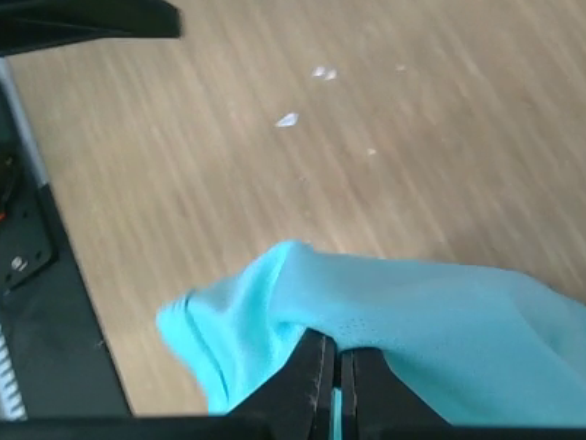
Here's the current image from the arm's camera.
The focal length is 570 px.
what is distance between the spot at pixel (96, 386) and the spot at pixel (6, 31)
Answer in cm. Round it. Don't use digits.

thirty-three centimetres

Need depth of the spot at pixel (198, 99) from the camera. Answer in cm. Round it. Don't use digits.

forty-six centimetres

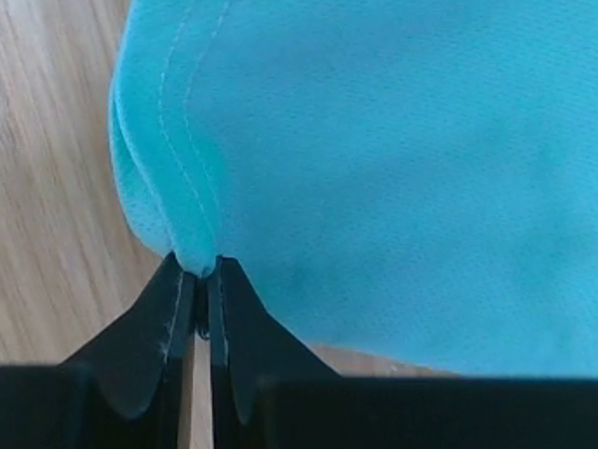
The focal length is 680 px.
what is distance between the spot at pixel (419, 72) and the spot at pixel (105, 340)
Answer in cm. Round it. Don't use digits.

nine centimetres

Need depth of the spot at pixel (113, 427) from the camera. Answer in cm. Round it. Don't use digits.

five centimetres

